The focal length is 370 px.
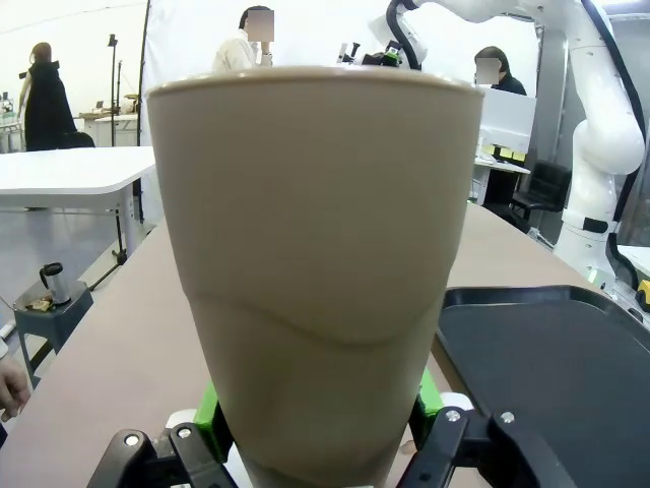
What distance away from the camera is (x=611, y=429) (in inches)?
7.04

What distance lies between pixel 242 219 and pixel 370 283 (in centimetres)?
2.4

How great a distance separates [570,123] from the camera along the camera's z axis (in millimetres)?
2937

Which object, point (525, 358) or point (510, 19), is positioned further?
point (510, 19)

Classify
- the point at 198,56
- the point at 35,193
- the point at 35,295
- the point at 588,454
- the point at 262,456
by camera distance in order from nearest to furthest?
the point at 262,456 < the point at 588,454 < the point at 35,193 < the point at 35,295 < the point at 198,56

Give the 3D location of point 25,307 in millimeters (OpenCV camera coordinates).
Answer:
(-980, 189, 942)

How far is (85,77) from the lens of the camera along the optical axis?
11.125ft

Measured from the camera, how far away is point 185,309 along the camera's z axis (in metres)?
0.292

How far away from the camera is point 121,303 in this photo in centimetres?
28.7

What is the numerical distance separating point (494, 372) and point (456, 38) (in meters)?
3.291

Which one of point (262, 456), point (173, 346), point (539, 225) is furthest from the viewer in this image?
point (539, 225)

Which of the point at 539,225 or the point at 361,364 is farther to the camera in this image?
the point at 539,225

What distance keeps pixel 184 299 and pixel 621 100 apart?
0.749 meters

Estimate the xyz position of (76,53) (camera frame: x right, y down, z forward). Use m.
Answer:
(-2.922, -2.372, 3.290)

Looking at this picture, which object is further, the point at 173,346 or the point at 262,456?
the point at 173,346

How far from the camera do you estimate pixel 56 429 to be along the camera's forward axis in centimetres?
15.7

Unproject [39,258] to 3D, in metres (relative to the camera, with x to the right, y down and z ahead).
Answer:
(-1.945, 0.056, 2.037)

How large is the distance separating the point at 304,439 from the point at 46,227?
11.125 ft

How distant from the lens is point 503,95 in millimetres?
1813

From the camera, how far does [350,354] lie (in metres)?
0.071

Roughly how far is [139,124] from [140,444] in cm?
276.2

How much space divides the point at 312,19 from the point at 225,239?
298.0 cm

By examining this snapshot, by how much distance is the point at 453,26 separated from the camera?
8.719 ft
